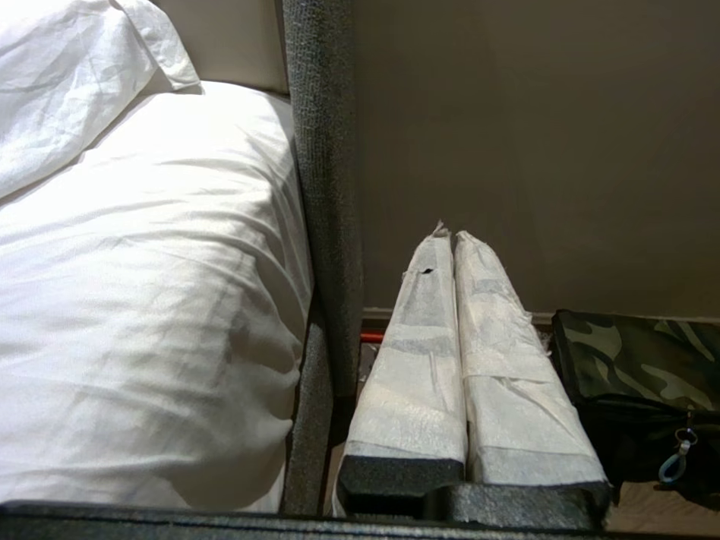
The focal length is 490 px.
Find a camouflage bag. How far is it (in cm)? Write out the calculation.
Position in the image: (665, 386)
Edges: (653, 480), (667, 320)
Apparent size = √((667 − 653)² + (480 − 320)²) = 161 px
Physical size ≈ 26.5 cm
Depth = focal length × physical size / apparent size = 490 × 26.5 / 161 = 80.7 cm
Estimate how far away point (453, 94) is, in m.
0.741
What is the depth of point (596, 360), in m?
0.772
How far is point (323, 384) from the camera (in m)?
0.672
